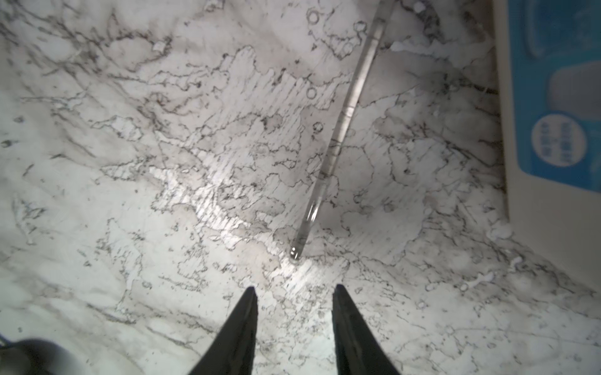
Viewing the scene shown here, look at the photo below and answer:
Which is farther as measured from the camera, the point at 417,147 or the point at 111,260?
the point at 111,260

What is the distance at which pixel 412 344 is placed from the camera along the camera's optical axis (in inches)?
5.44

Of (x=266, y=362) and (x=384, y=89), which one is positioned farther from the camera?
(x=266, y=362)

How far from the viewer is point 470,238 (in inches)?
4.71

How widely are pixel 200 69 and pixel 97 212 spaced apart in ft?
0.325

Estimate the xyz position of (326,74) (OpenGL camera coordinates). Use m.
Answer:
(0.017, 0.048, -0.102)

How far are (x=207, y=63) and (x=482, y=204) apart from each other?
16.1 centimetres

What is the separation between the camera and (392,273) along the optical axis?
126mm

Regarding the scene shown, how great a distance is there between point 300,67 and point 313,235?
3.32 inches

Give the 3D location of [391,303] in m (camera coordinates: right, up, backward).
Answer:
(0.062, -0.073, -0.131)

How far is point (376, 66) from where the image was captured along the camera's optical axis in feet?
0.331

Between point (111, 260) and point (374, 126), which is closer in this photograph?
point (374, 126)

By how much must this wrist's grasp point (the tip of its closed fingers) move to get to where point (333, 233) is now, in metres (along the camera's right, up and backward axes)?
(0.025, 0.022, -0.027)

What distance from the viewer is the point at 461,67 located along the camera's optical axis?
10.0cm

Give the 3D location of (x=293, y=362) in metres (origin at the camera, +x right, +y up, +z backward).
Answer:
(0.001, -0.117, -0.145)

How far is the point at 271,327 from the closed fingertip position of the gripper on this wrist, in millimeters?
61

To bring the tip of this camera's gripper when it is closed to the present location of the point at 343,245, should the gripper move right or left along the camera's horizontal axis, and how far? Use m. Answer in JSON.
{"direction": "right", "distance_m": 0.031}

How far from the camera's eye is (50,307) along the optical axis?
0.140 m

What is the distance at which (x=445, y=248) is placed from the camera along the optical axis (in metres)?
0.122

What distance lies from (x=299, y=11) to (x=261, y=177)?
0.252ft

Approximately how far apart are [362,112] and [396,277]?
3.71 inches

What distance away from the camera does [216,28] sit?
99 millimetres

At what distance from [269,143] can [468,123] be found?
101 millimetres

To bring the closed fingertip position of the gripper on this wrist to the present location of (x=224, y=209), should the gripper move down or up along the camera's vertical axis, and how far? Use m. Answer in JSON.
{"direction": "up", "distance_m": 0.035}

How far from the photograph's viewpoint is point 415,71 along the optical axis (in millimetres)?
101
